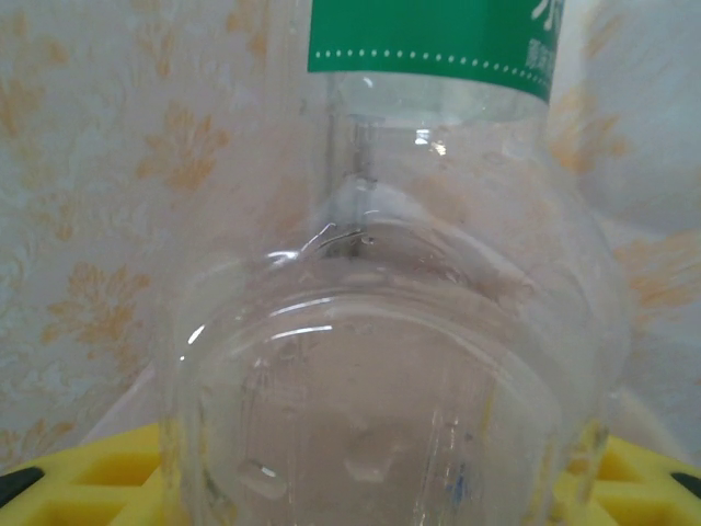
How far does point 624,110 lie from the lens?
0.214 m

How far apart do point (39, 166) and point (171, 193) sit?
0.216ft

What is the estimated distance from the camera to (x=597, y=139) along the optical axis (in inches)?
8.97

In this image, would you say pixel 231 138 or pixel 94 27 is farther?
pixel 231 138

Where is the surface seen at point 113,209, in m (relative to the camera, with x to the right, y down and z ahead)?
(-0.117, -0.027, 0.216)

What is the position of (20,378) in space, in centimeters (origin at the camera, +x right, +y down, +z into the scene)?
(-16.0, 5.7, 21.0)

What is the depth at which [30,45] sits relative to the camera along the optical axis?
16.6cm

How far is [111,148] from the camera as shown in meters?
0.205

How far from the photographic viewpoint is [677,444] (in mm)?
285

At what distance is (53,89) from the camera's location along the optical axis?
17.7cm

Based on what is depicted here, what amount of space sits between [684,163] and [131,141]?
0.272 meters

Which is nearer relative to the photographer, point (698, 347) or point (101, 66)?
point (101, 66)

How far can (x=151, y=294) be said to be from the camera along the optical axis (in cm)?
25.5

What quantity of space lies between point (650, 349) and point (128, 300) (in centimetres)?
31.5

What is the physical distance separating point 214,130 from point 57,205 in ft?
0.299

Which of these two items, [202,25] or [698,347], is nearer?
[202,25]

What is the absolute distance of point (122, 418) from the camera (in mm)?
265
